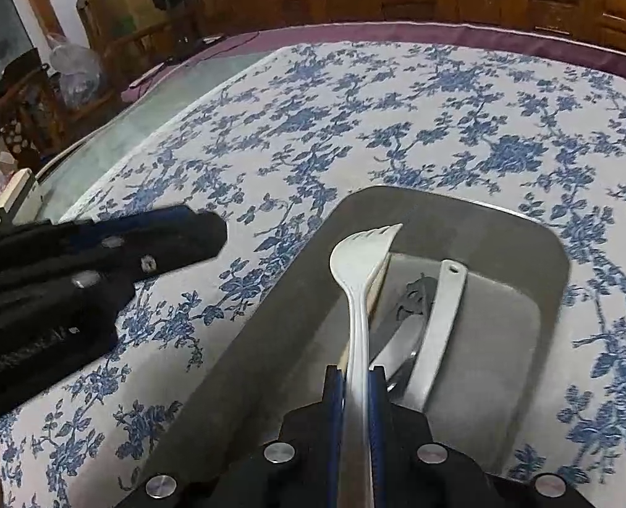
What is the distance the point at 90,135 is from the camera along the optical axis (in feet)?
2.146

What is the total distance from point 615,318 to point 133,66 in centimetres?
184.8

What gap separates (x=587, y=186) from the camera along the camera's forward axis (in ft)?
0.779

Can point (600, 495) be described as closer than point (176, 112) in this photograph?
Yes

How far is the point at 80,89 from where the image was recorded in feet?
4.560

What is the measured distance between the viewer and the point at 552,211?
0.229 metres

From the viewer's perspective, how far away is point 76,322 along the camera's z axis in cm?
6.9

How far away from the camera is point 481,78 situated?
1.280 feet

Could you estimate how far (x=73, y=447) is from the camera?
202mm

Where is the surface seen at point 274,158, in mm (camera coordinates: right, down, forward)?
(-39, -92, 360)

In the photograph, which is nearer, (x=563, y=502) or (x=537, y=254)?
(x=563, y=502)

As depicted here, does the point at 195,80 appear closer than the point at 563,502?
No

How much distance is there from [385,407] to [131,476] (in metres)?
0.180

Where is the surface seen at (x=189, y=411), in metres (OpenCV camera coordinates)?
(-0.054, 0.065, 0.145)

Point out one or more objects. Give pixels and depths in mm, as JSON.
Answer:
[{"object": "metal tray", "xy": [536, 271], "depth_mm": 172}, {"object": "floral tablecloth", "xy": [481, 129], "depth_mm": 318}, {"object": "white fork", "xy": [357, 314], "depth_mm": 126}]

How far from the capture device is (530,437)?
14.2 centimetres

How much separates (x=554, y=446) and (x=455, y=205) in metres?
0.133

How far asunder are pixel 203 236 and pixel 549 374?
17.4cm
